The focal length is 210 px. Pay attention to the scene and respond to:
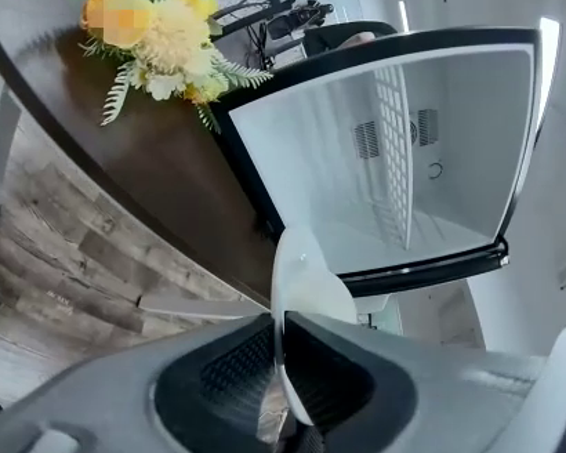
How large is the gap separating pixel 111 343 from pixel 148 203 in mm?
896

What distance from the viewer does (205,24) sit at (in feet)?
0.47

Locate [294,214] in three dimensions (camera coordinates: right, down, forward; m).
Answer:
(0.023, -0.023, 0.413)

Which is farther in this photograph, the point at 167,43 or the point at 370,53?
the point at 370,53

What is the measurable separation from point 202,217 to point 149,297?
82.4 cm

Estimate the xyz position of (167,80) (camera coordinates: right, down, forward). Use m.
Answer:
(-0.109, -0.136, 0.155)

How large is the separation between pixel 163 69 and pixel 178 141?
3.23 inches

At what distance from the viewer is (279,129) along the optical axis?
44.1 centimetres

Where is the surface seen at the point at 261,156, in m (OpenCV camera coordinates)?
(-0.033, -0.106, 0.305)

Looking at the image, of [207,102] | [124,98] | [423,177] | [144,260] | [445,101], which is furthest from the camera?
[144,260]

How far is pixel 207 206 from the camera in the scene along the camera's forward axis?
24.9 cm

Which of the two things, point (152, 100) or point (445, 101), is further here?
point (445, 101)

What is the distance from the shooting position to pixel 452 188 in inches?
17.59

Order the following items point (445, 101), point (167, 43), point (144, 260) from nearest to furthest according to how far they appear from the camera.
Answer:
point (167, 43)
point (445, 101)
point (144, 260)

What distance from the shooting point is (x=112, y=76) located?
0.418ft

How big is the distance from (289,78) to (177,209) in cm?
19.1

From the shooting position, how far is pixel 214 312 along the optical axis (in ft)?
2.13

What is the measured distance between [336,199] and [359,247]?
0.17 meters

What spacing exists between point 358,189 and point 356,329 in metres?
0.51

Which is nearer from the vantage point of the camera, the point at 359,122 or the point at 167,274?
the point at 359,122

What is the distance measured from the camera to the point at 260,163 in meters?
0.30

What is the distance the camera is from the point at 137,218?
177 mm

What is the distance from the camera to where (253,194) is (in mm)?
331
